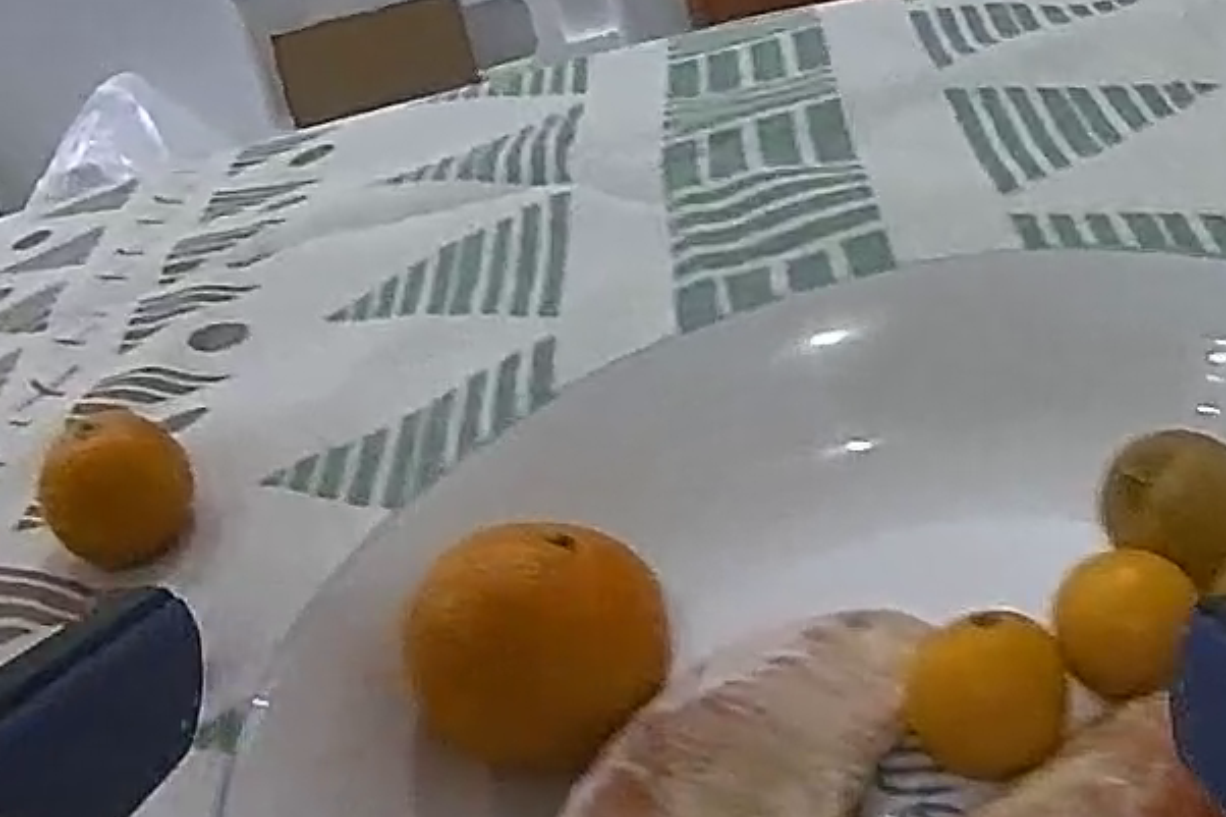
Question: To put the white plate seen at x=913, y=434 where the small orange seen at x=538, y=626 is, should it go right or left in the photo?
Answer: Left.

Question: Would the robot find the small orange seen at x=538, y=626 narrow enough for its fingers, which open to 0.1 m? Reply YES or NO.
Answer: YES.

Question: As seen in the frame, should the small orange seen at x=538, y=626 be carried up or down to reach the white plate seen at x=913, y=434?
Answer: Up.

